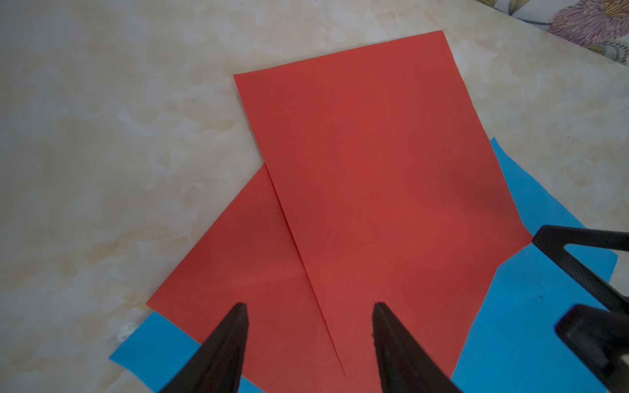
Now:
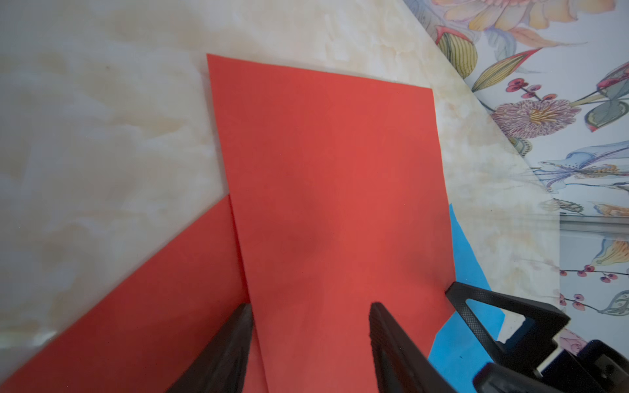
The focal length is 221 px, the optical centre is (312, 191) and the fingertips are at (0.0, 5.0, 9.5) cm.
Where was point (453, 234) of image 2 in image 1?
[506, 169]
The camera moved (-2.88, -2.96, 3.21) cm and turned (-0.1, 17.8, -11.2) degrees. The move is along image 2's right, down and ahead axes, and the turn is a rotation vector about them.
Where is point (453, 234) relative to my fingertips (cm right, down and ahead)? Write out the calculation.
Same point in image 1: (506, 169)
Lens distortion: small
Without the rotation = (506, 169) rotated by (0.1, -17.8, 11.2) degrees = (409, 198)
Parallax in x = 409 - 453 = -44 px
Pixels from centre = 409 - 312 = 97 px
Depth = (focal length * move right - pixels from centre * move ahead) / parallax = (221 * (-2.88) - 97 * 3.21) / (-44) = (-636.48 - 311.37) / (-44) = -947.85 / (-44) = 21.5 cm
Right of the camera: about 13.8 cm
Down from the camera: about 3.9 cm
From the fingertips = (right, down, depth) - fingertips = (13.8, 3.9, 21.5) - (0.0, 5.0, 9.5) = (13.8, -1.1, 12.0) cm
Between the fingers? no
